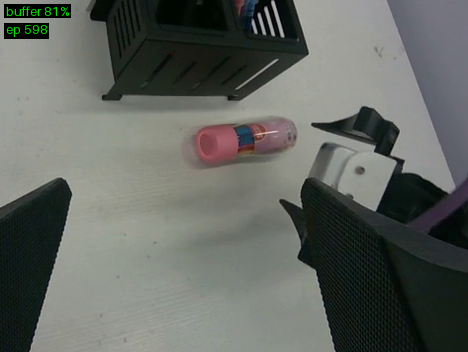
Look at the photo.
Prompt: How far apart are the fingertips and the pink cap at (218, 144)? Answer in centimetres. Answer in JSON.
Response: {"result_cm": 28.1}

